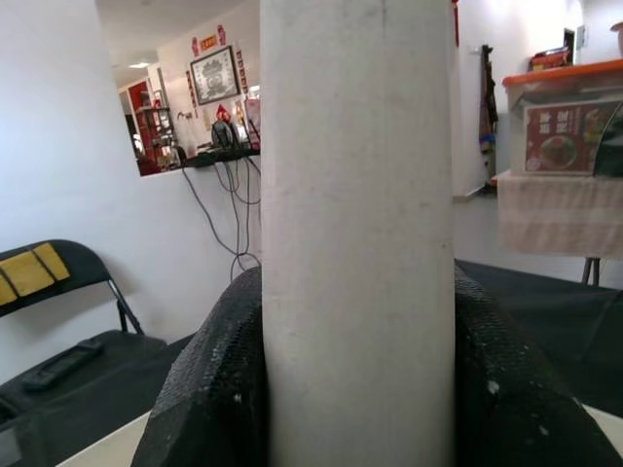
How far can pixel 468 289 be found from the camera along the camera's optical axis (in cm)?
7.5

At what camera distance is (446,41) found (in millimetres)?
63

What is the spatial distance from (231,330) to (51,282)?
1.26 m

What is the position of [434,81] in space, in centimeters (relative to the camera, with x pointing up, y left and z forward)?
(2.3, -1.9, 6.1)

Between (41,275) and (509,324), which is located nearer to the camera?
(509,324)

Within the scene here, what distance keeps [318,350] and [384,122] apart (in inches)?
1.39

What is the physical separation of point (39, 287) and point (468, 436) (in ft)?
4.18

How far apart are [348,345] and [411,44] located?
4.6 centimetres

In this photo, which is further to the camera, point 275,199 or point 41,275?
point 41,275

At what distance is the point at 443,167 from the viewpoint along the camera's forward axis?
0.06m

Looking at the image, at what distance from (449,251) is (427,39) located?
0.03m

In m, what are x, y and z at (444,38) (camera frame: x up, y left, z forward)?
(0.031, -0.021, 0.063)

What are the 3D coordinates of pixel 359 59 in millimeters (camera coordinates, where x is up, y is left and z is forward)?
(25, -7, 58)

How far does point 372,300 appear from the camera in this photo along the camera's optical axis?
0.190 ft

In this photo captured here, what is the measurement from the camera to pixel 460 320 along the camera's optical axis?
0.07 m

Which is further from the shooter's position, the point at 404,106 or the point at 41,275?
the point at 41,275

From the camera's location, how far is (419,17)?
0.06 metres

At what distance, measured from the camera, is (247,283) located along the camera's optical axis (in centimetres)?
7.7

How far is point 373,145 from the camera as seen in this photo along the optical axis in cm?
5.8

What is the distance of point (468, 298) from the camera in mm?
71
